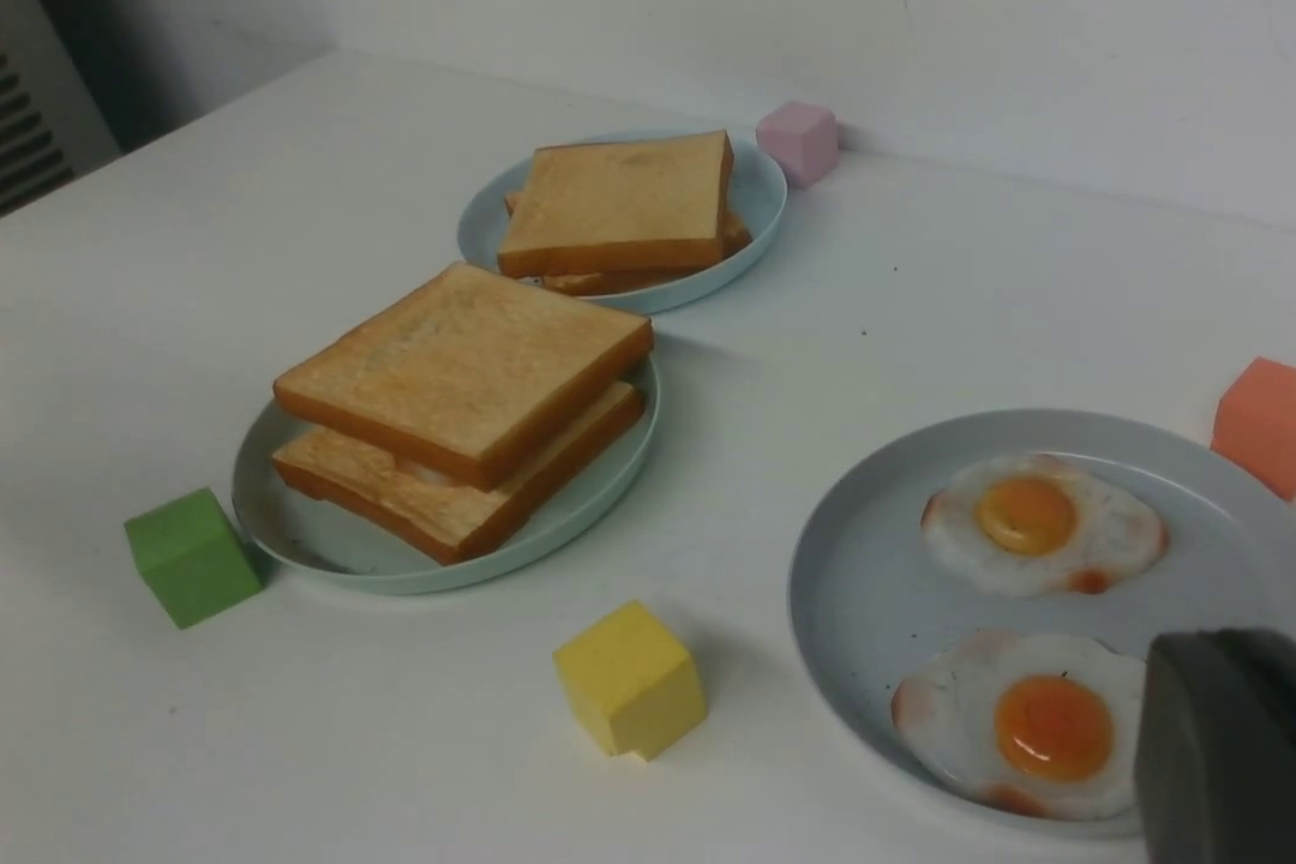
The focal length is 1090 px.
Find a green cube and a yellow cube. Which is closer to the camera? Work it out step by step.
Green cube: pixel (192, 556), depth ≈ 42.2 cm
Yellow cube: pixel (629, 681), depth ≈ 35.2 cm
Depths: 35.2 < 42.2
Closer to the camera: yellow cube
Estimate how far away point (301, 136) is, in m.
0.770
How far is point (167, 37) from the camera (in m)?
1.020
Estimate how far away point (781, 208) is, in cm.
59.9
